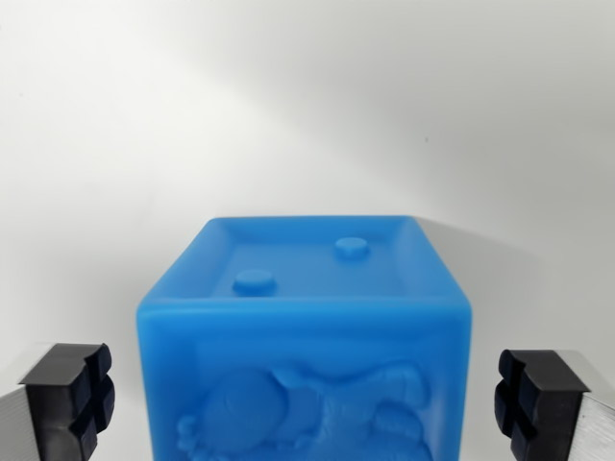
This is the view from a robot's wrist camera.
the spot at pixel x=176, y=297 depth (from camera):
82 mm
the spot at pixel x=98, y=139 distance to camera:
123 mm
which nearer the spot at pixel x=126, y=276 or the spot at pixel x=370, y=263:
the spot at pixel x=370, y=263
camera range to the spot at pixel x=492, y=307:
133 mm
